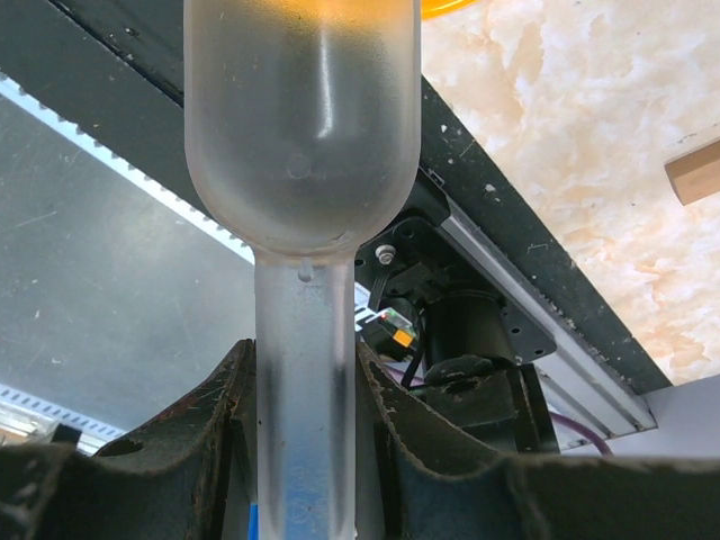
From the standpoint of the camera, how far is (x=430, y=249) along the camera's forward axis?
0.34 metres

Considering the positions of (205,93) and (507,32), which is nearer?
(205,93)

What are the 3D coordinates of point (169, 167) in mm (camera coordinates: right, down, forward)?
(-112, -60, 276)

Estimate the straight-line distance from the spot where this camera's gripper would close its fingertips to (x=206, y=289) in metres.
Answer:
0.24

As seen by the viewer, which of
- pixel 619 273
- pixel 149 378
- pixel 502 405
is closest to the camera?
pixel 502 405

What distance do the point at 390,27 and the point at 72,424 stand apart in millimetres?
602

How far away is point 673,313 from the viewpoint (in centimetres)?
39.5

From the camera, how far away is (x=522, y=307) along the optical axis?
15.09 inches

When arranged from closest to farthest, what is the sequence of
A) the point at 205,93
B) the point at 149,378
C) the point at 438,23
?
the point at 205,93 → the point at 438,23 → the point at 149,378

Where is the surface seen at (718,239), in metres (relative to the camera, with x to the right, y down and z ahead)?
(0.232, -0.020, 0.334)

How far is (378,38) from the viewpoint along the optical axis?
0.10 m

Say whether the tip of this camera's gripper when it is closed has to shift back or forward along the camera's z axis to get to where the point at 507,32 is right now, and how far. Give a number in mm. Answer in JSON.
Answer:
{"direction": "forward", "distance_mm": 84}

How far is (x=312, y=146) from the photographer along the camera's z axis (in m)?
0.10

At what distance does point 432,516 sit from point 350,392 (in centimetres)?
6.8

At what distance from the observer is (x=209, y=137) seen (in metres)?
0.10

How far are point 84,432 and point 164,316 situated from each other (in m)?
0.28

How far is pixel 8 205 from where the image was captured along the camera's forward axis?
29.4 cm

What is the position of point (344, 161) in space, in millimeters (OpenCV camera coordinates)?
(-3, -22, 100)

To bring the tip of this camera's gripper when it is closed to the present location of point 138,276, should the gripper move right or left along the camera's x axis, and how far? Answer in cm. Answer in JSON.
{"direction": "left", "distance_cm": 14.8}

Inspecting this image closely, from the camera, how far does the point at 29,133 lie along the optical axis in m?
0.26

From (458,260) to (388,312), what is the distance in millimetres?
72

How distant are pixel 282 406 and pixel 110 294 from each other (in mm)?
307

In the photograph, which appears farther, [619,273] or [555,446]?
[619,273]

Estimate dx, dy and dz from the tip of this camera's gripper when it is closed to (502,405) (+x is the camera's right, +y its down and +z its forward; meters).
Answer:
(0.090, 0.049, 0.110)

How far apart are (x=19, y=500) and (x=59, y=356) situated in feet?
1.58

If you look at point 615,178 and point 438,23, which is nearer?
point 438,23

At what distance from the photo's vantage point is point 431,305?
1.134 feet
